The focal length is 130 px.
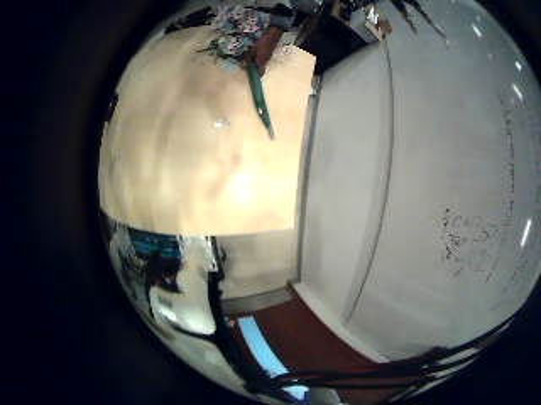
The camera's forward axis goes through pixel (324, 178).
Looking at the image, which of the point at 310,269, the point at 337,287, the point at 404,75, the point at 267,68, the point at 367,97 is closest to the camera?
the point at 267,68

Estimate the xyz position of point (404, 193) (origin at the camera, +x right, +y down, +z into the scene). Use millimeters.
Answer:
(401, 74, 565)

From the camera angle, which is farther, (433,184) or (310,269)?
(310,269)

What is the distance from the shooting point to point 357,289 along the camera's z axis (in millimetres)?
708

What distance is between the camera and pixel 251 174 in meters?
0.360

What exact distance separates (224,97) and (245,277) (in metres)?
1.557

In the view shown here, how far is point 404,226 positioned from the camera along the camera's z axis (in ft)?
1.787

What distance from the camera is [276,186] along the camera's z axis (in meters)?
0.419

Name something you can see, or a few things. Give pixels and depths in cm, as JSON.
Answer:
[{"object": "plain wall panel", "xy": [406, 186], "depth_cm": 56.1}]

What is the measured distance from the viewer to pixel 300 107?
432 mm

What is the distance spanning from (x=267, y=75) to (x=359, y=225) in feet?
2.929

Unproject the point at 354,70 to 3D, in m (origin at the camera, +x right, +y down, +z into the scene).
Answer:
(0.249, -0.912, 0.839)

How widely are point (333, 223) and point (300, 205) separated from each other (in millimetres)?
498

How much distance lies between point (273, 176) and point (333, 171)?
0.623m

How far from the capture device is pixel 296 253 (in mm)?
1336

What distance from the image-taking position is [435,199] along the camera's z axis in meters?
0.444

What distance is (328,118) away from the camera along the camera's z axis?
105.6cm
